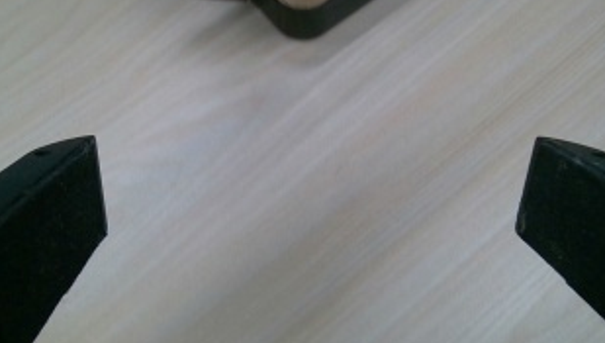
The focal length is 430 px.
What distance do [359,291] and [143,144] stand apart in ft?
0.447

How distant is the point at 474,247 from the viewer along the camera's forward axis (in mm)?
211

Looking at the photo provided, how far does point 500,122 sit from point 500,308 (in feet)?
0.307

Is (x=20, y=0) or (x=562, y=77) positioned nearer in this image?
(x=562, y=77)

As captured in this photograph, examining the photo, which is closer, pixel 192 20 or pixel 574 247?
pixel 574 247

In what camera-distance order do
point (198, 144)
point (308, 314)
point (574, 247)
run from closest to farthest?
point (574, 247), point (308, 314), point (198, 144)

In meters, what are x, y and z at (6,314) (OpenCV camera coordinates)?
(-0.044, 0.021, 0.062)

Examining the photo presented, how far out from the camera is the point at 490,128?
0.227 metres

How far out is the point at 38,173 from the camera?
73 mm

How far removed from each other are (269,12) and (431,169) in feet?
0.411

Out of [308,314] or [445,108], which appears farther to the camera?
[445,108]

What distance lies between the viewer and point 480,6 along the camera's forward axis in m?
0.246

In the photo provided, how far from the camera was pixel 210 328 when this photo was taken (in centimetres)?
20.4

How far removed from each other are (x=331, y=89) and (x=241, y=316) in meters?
0.127

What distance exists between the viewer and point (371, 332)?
0.202 metres

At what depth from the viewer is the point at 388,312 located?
0.204 meters

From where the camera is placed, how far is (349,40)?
0.243 meters

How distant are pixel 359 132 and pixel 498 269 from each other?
94 mm

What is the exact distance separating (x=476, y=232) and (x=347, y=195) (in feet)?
0.213

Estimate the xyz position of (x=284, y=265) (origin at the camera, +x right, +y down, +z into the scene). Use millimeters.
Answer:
(-9, 46, 211)

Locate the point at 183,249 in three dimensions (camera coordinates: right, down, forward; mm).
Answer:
(-60, 39, 213)

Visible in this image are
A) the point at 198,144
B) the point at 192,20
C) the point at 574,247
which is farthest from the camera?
the point at 192,20

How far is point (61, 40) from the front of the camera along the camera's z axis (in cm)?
24.7
